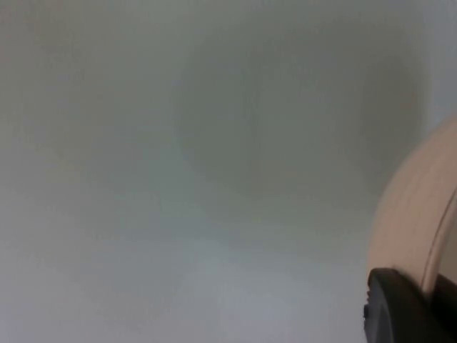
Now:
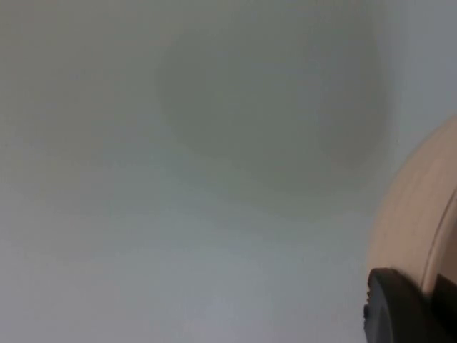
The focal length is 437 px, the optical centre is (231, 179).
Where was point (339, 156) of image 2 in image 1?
[386, 140]
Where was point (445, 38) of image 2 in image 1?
out of view
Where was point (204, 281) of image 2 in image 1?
[256, 274]
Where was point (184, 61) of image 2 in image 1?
[223, 57]
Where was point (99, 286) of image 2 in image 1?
[155, 282]
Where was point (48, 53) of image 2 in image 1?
[93, 62]
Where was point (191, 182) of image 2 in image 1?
[237, 177]
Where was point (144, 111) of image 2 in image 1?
[187, 111]
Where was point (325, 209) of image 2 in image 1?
[375, 196]
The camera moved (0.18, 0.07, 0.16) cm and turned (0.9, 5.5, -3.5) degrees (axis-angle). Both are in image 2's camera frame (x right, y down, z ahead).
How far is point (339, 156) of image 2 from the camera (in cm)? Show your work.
Match in image 1: (386, 140)
Lens distortion: small
With the camera's turn undone = (386, 140) rotated by (-0.9, -5.5, 3.5) degrees = (342, 156)
Shift in x = 342 - 339 = 3 px, too small to triangulate
Depth by eye ≈ 27.1 cm
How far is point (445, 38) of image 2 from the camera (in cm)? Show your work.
Match in image 1: out of view, so can't triangulate
Depth by eye ≈ 28.9 cm
